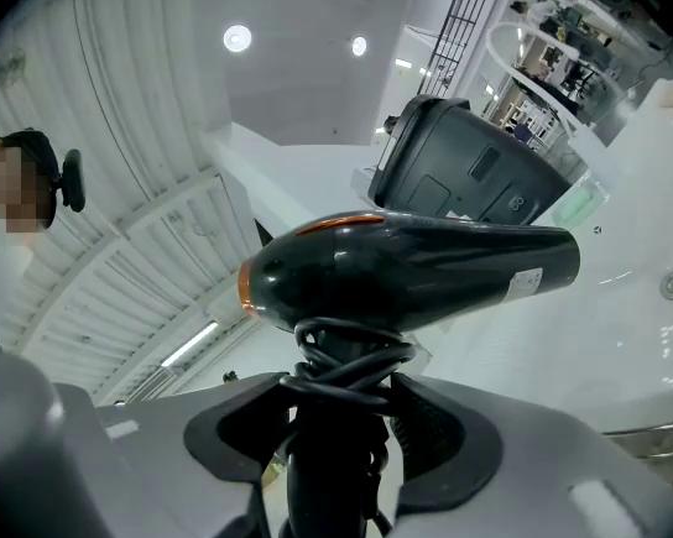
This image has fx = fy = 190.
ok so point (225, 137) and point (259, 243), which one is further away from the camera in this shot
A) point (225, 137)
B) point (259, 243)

B

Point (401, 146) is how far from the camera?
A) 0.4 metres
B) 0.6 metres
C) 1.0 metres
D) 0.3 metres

B

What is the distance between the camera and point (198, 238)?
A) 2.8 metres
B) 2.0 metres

B

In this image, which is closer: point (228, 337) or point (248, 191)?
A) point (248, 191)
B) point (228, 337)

A

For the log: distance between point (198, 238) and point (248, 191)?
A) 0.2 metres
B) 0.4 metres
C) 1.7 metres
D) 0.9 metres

D

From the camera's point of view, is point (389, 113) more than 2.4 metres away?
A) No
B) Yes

B

